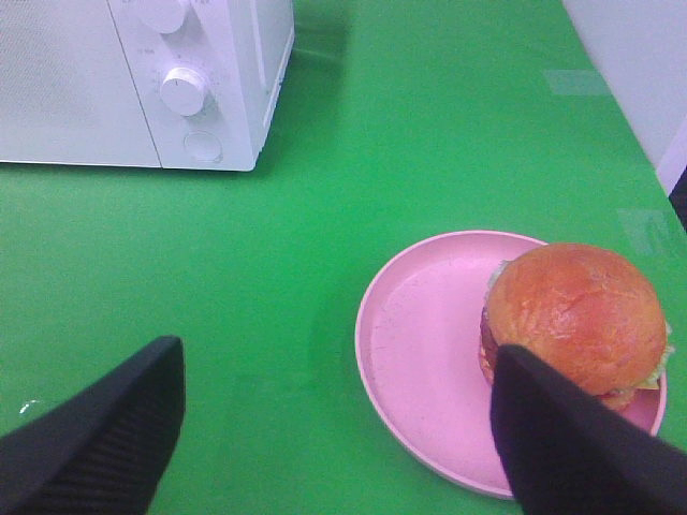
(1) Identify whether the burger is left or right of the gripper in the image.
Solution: To center on the burger, the arm must translate right.
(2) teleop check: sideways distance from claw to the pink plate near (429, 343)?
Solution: Seen from the wrist camera, the pink plate is offset from the fingertips by 70 millimetres to the right.
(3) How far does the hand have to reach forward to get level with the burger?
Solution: Along the tool axis, the burger sits beyond the tool tip by 153 millimetres.
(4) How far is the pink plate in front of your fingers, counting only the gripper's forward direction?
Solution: The axial distance from the jaws to the pink plate is 249 millimetres.
